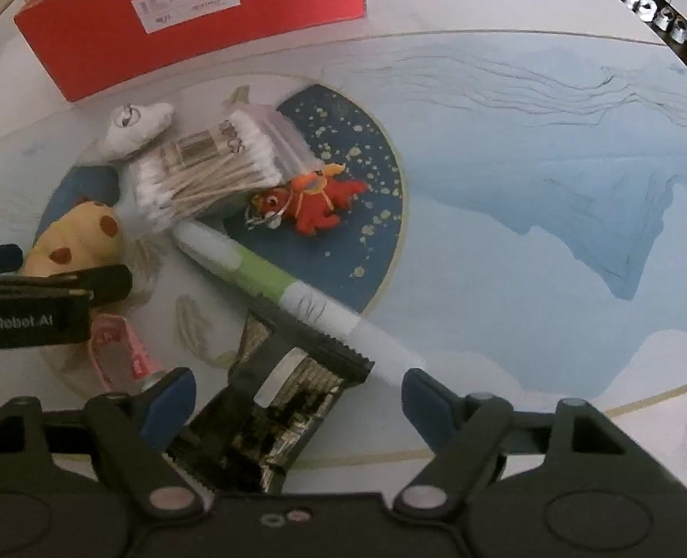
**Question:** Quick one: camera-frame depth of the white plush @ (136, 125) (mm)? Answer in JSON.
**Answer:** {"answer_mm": 241}

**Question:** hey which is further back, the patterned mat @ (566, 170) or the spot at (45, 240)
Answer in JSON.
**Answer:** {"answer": "patterned mat @ (566, 170)"}

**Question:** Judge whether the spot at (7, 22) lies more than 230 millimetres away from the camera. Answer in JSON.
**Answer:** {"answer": true}

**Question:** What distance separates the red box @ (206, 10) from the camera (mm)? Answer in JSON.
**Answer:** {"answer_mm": 271}

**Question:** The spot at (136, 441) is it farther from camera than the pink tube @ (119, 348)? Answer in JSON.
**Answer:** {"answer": false}

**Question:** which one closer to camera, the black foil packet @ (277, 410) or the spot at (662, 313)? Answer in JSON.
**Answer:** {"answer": "black foil packet @ (277, 410)"}

